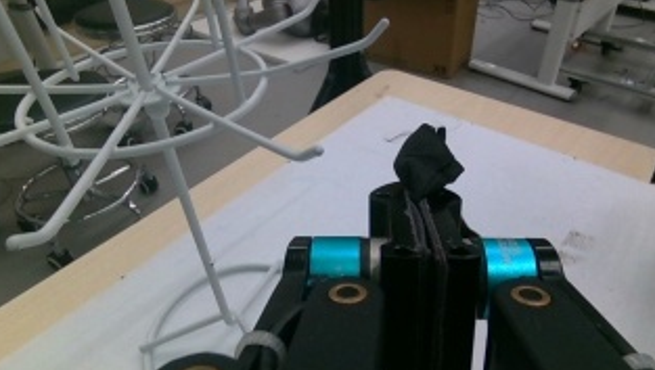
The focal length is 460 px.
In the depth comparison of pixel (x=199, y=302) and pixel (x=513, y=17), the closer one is pixel (x=199, y=302).
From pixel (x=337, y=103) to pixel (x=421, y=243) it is 569 millimetres.
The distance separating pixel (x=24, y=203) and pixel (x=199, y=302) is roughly 1302 millimetres.
